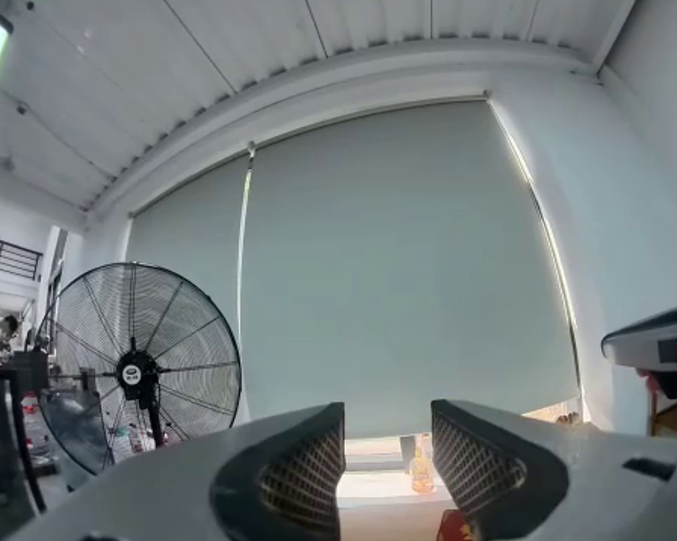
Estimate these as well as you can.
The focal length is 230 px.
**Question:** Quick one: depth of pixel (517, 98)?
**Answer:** 91.9 cm

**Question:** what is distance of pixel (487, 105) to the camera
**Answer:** 116.9 cm

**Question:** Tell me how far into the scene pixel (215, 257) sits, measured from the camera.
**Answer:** 149.3 cm

